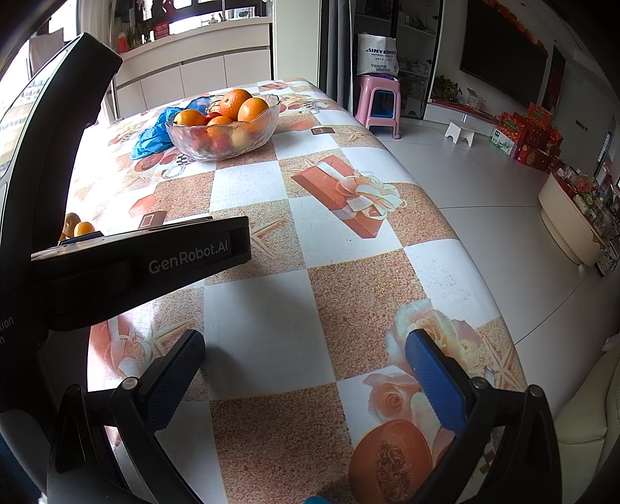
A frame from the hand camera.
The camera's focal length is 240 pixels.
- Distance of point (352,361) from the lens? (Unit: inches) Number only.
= 4.2
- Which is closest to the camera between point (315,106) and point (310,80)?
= point (315,106)
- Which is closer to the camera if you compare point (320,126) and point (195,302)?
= point (195,302)
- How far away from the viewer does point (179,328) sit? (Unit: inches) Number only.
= 4.6
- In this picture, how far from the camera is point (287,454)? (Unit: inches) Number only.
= 3.2
